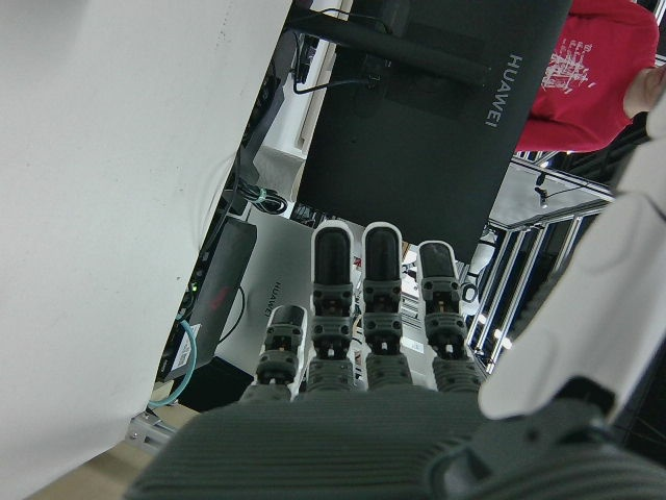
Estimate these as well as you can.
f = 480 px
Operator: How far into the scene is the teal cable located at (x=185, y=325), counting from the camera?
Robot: It's roughly 69.4 cm from the lens.
